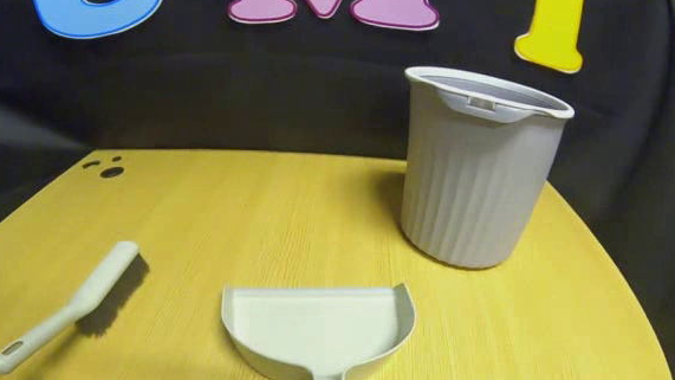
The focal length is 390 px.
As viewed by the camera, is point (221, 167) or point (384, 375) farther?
point (221, 167)

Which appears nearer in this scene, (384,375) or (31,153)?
(384,375)

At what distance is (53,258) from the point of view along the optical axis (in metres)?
0.390

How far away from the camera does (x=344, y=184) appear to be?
2.155 feet

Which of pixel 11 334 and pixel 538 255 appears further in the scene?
pixel 538 255

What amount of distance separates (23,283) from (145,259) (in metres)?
0.172

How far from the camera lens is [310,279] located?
429 millimetres

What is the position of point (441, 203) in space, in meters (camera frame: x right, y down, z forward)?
(0.124, 0.014, 0.439)

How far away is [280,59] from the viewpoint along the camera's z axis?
62.9 cm

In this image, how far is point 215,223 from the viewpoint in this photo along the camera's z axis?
508mm

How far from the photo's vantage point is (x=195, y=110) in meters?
0.690

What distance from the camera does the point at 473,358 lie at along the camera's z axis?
0.338 metres

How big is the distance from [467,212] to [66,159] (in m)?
0.852

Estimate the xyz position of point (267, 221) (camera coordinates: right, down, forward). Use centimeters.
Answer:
(-9.8, 5.1, 52.7)

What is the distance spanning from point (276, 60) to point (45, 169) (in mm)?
619

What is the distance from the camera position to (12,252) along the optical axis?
389mm

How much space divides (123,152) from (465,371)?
0.801 m
